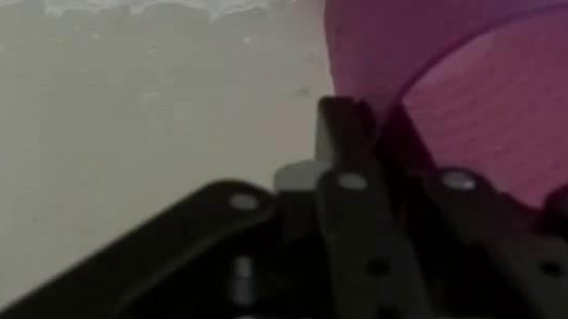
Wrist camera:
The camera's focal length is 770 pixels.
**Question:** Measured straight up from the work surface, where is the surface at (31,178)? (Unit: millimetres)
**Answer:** 0

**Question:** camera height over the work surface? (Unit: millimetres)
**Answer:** 216

